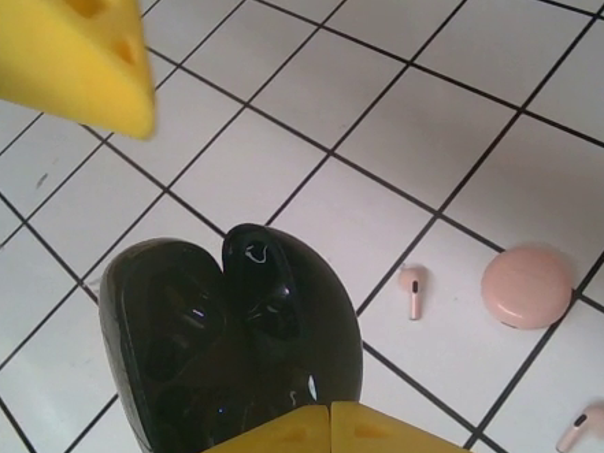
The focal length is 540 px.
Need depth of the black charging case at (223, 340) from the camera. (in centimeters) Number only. 10.6
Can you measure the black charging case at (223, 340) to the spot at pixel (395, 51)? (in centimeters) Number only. 38.8
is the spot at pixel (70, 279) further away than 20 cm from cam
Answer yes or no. yes
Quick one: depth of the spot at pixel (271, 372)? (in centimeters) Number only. 10.2
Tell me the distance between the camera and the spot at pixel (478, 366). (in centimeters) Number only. 31.0
